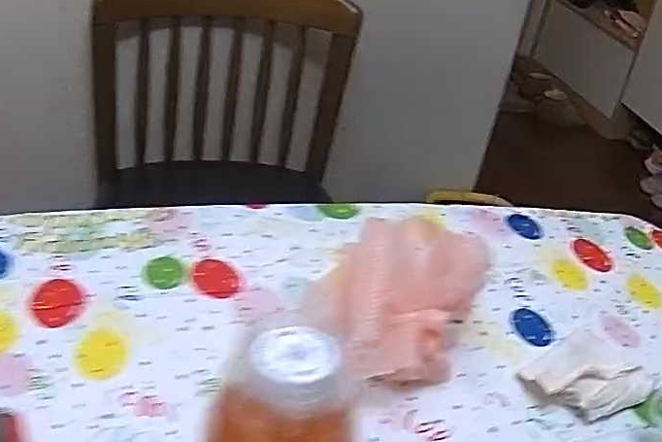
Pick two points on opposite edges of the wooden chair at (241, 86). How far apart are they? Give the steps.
True size ≈ 43.2 cm
Opposite edges: (91, 89), (348, 84)
Apparent size = √((348 - 91)² + (89 - 84)²) = 257 px
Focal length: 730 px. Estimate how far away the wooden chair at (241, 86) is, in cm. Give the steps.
Distance = focal length · true size / apparent size = 730 · 43.2 / 257 = 122.7 cm
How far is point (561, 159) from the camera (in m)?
2.49
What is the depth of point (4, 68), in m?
1.07
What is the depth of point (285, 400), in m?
0.26
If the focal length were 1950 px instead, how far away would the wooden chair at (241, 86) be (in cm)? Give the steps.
Distance = focal length · true size / apparent size = 1950 · 43.2 / 257 = 327.8 cm
